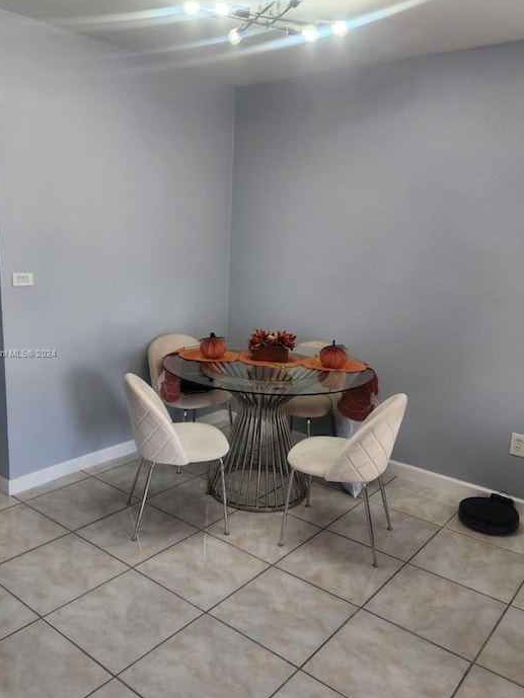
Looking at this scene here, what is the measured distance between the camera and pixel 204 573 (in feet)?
7.60

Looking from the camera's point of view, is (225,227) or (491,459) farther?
(225,227)

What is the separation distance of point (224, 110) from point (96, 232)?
1367 millimetres

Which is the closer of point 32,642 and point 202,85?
point 32,642

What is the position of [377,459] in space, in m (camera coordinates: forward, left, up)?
(2.39, -0.50, -0.48)

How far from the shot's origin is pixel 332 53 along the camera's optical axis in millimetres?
2949

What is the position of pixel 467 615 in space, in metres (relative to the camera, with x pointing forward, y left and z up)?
(2.14, -0.80, -1.04)

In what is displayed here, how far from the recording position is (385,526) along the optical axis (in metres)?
2.79

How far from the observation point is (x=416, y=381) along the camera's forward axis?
3.22 metres

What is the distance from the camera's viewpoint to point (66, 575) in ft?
7.40

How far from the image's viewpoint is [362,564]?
2.44 metres

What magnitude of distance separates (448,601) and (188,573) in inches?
42.2

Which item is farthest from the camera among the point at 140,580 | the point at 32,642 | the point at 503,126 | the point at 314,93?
the point at 314,93

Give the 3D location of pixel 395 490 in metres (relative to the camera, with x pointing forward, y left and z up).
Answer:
(3.18, -0.77, -0.82)

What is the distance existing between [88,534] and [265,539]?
84 centimetres

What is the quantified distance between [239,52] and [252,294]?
60.2 inches

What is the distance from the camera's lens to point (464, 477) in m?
3.12

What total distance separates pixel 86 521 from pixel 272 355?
1254 mm

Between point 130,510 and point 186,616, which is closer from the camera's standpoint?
point 186,616

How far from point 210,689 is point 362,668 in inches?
20.4

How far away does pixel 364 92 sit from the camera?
320 centimetres

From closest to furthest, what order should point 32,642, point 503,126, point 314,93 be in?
point 32,642, point 503,126, point 314,93

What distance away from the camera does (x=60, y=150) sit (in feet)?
9.33
